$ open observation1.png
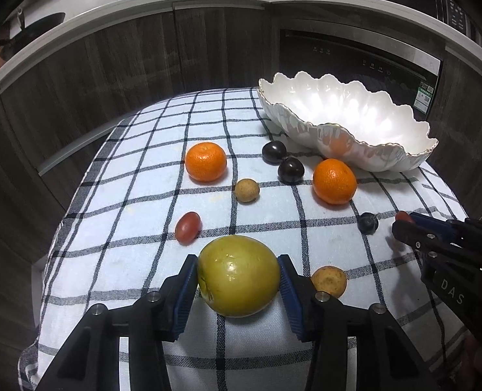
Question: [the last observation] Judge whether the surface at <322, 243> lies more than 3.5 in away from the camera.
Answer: Yep.

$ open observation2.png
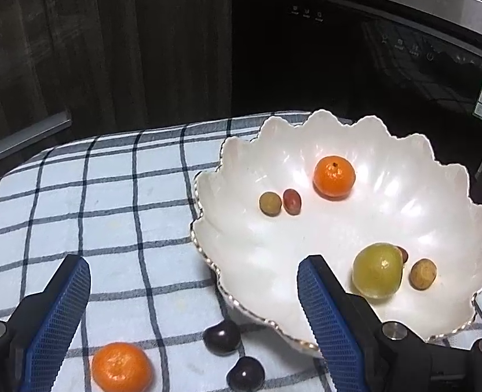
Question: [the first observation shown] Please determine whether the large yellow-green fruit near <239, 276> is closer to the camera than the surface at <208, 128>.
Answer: Yep.

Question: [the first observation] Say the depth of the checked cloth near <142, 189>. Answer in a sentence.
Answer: The picture puts the checked cloth near <142, 189> at a depth of 8.1 in.

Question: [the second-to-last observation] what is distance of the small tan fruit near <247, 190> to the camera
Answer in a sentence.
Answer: Judging by eye, the small tan fruit near <247, 190> is 7.1 in from the camera.

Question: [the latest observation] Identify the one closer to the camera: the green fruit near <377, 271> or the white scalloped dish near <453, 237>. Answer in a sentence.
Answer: In the comparison between the green fruit near <377, 271> and the white scalloped dish near <453, 237>, the closer to the camera is the green fruit.

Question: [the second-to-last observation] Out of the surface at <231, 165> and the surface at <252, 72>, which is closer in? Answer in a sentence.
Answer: Of the surface at <231, 165> and the surface at <252, 72>, the shallower in depth is the surface at <231, 165>.

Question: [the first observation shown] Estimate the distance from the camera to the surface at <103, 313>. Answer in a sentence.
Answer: Measured from the camera, the surface at <103, 313> is 2.1 in away.

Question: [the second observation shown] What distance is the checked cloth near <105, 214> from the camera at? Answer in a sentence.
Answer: The estimated depth of the checked cloth near <105, 214> from the camera is 14.2 in.

